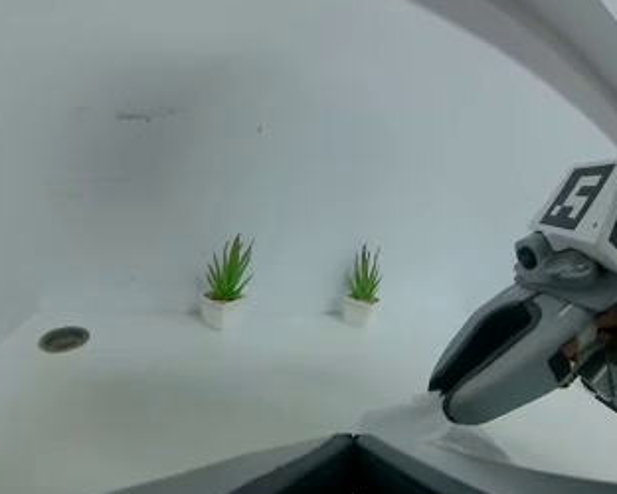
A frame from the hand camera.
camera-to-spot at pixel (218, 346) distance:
38.0 centimetres
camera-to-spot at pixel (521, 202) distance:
59.2 centimetres
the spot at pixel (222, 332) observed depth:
41.3 centimetres
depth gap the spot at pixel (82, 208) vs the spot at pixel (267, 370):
5.3 centimetres
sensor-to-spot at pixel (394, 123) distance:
48.3 centimetres
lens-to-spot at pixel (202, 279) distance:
45.6 centimetres
